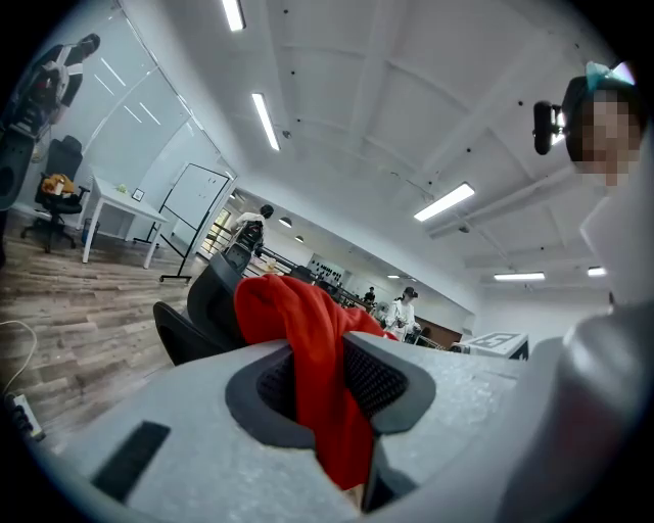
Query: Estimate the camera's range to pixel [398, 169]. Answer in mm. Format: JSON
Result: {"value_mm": 2973}
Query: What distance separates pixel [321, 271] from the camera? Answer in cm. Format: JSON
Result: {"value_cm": 620.1}
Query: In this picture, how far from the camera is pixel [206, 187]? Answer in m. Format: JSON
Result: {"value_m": 1.972}
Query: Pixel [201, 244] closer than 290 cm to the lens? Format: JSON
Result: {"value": false}
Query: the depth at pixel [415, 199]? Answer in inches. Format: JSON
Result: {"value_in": 135.1}
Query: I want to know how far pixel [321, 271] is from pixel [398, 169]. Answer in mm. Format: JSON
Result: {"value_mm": 4466}
